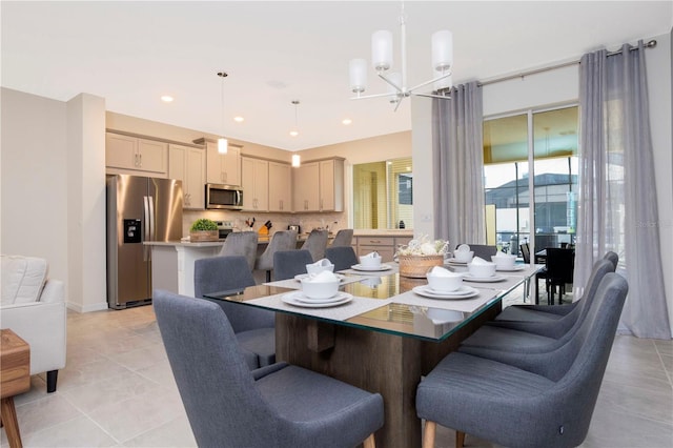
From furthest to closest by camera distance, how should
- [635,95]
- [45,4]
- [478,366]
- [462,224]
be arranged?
[462,224]
[635,95]
[45,4]
[478,366]

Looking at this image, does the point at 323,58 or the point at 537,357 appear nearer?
the point at 537,357

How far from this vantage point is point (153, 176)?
5.48m

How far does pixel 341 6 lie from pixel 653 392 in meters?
3.28

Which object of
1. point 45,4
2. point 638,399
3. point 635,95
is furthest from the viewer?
point 635,95

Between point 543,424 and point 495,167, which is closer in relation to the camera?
point 543,424

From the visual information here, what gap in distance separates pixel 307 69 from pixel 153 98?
2.10m

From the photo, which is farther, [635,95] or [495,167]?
[495,167]

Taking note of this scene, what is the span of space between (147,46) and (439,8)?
2.53 m

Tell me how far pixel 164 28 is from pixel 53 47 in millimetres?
1194

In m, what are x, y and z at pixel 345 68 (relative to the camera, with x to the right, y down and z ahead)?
(0.09, -1.63, 3.94)

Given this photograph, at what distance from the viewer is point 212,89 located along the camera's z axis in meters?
4.41

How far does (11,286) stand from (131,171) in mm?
3235

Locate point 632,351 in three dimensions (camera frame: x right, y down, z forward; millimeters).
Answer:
(2356, 1017, 2986)

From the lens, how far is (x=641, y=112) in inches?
132

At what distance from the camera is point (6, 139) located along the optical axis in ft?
14.1

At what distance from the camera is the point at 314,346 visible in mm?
1345

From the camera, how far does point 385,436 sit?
1.29 meters

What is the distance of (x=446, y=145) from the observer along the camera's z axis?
14.6 ft

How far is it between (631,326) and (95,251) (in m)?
5.89

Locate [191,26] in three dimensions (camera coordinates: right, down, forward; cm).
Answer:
(-118, -161, 305)

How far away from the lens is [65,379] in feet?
8.39

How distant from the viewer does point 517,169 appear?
428 centimetres
